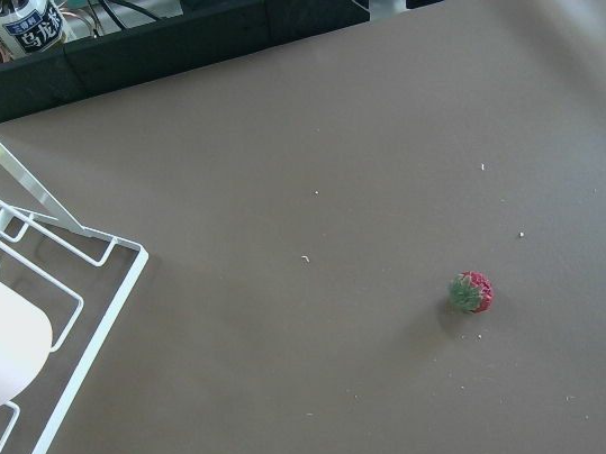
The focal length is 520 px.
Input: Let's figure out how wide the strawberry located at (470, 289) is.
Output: 3.0 cm.
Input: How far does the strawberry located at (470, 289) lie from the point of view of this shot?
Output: 38.0 cm.
